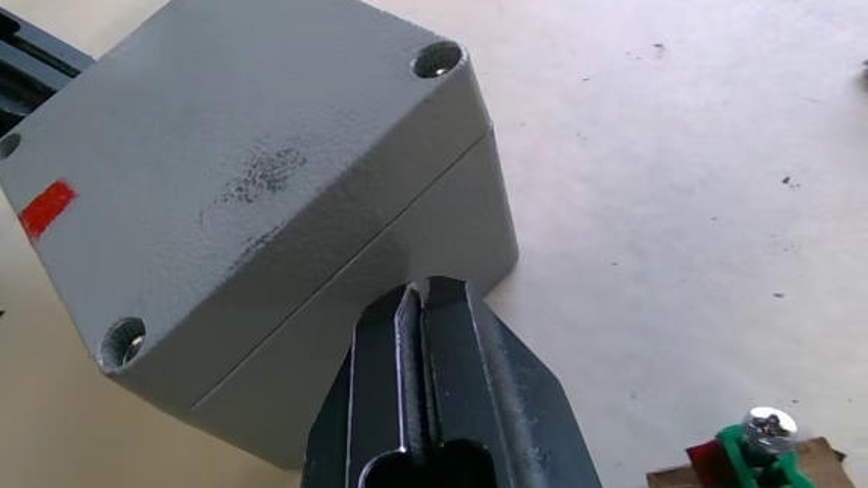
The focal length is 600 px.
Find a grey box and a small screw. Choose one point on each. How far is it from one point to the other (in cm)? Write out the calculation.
Grey box: at (277, 156), depth ≈ 9.1 cm
Small screw: at (768, 428), depth ≈ 9.4 cm
Offset across the image ≈ 8.9 cm
Depth offset = 9.4 − 9.1 = 0.3 cm
Total distance = √(offset across the image² + depth offset²) = √(8.9² + 0.3²) = 8.9 cm
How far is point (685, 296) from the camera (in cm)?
12.2
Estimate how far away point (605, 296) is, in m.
0.127
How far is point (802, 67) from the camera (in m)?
0.140
